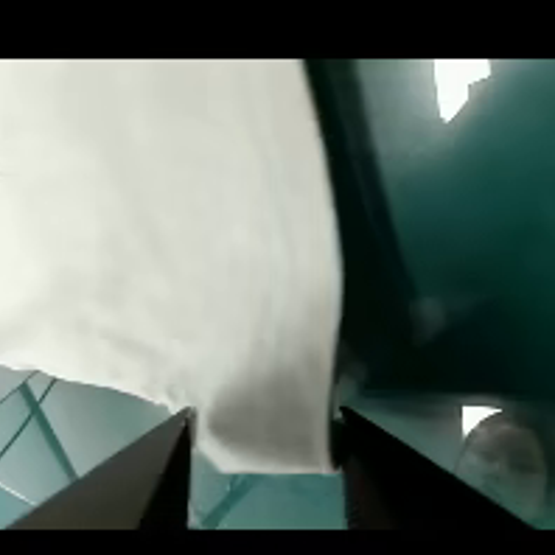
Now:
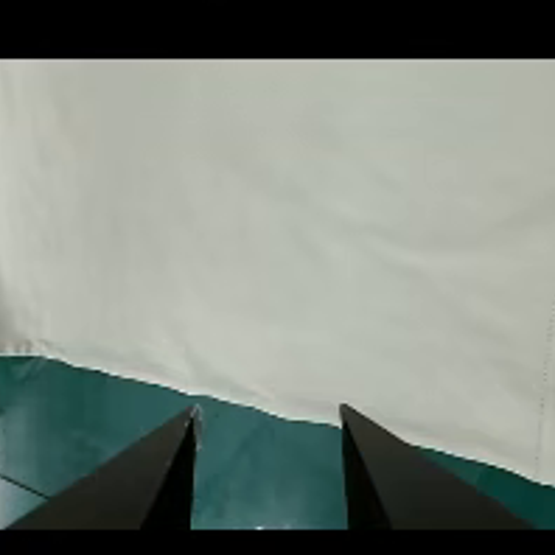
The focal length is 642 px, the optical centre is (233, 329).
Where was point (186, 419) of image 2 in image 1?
on the gripper
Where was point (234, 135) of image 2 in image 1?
out of view
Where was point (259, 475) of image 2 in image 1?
hidden
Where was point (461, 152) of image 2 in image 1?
out of view
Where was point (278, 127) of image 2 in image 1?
out of view
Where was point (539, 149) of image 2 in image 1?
out of view
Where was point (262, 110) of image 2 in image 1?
out of view
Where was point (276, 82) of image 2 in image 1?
out of view
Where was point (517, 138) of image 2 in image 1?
out of view
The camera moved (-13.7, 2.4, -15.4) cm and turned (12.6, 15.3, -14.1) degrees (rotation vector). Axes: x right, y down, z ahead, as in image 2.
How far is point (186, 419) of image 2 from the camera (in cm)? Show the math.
In image 1: it moves with the camera, so can't triangulate
Depth by eye ≈ 15.7 cm
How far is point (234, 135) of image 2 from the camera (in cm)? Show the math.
In image 1: out of view, so can't triangulate
Depth by eye ≈ 33.9 cm
